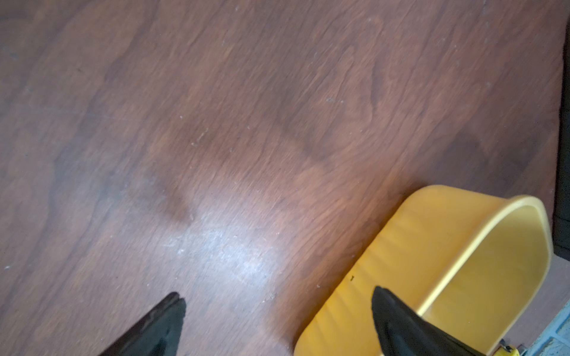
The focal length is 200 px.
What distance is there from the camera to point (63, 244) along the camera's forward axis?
105 millimetres

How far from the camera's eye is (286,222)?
0.15m

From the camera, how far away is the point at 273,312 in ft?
0.56

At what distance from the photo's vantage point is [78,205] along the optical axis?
0.10 meters

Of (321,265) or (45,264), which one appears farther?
(321,265)

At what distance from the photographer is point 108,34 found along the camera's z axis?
8.8 cm

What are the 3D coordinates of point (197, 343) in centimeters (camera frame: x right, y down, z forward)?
(-6.5, 11.8, 15.3)

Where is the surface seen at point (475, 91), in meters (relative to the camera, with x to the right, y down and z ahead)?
(0.171, -0.073, 0.176)

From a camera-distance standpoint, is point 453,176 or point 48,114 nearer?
point 48,114

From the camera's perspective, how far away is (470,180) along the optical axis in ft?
0.69

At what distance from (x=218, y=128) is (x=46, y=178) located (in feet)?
0.27

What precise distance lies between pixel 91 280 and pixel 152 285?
0.03 m

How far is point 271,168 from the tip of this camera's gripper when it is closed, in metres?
0.07

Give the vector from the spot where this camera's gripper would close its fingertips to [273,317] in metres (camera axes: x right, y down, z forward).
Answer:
(-0.007, 0.061, 0.077)

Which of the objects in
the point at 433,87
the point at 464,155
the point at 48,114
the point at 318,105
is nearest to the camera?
the point at 48,114

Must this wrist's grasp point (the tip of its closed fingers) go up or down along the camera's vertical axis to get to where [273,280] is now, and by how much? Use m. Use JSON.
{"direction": "down", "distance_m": 0.025}

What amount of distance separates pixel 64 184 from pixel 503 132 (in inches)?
14.01

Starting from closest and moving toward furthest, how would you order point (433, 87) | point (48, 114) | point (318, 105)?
point (48, 114) < point (318, 105) < point (433, 87)

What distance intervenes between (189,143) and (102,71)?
0.149 ft

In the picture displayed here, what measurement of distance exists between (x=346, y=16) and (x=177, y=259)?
0.575 ft

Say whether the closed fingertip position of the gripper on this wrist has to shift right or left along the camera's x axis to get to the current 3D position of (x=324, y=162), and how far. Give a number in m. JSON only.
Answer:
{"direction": "right", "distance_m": 0.031}

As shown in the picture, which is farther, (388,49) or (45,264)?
(388,49)

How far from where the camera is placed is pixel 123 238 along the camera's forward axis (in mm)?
114

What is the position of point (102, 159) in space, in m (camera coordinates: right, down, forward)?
(-0.090, -0.010, 0.100)

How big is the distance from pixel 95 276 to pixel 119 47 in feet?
0.38

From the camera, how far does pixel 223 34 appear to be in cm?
10.2

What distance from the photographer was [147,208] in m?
0.11
